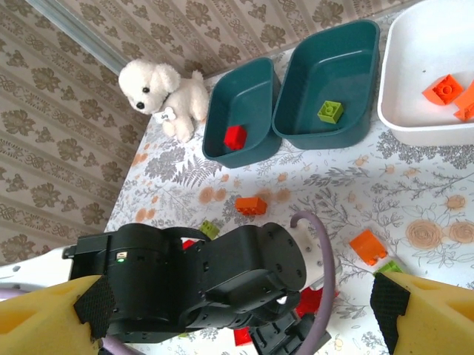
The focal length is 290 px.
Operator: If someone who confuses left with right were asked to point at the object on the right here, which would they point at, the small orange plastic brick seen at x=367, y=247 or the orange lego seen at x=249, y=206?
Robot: The orange lego
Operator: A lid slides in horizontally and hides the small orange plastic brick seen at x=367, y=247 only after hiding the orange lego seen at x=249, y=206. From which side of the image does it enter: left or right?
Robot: Left
